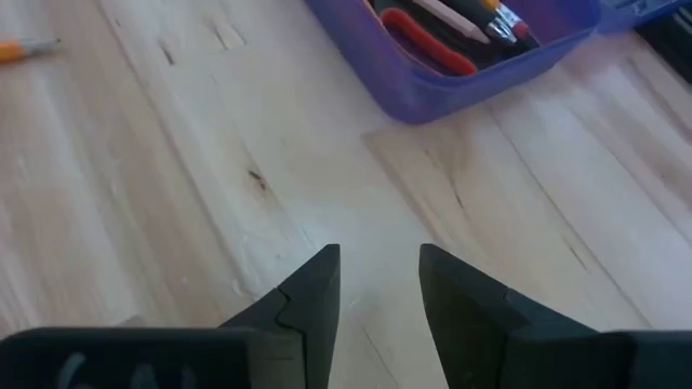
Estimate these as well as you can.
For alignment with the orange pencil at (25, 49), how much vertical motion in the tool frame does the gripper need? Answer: up by 6.2cm
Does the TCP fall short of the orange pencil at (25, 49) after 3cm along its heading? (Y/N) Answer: Y
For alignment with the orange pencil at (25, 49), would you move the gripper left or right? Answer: left
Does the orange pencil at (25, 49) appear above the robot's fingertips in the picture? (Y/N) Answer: Y
